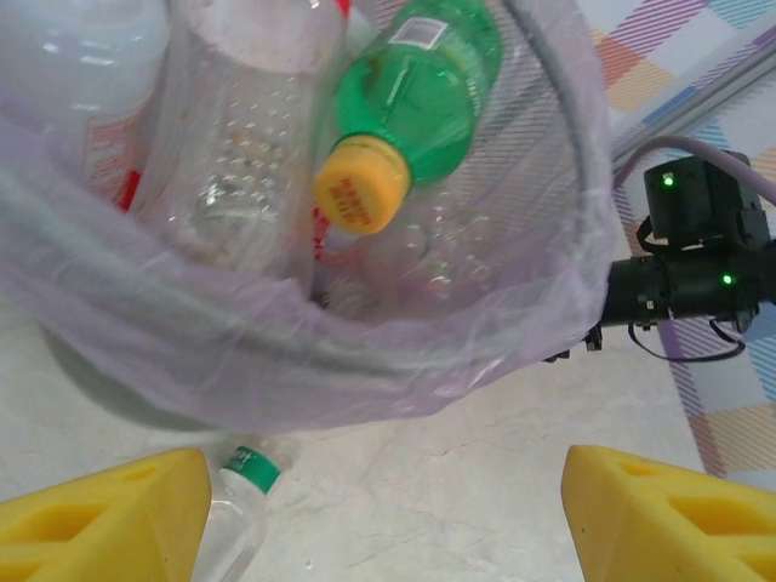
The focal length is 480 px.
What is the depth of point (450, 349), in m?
0.13
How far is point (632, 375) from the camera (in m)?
0.66
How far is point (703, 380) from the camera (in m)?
0.74
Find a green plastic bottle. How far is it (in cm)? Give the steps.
Position in the image: (414, 93)
Opposite edges: (340, 86), (472, 137)
Apparent span = sqrt((472 - 340)^2 + (137 - 86)^2) = 142 px
Real span ≈ 5.7 cm
Distance = focal length * real span / apparent span = 480 * 5.7 / 142 = 19.3 cm
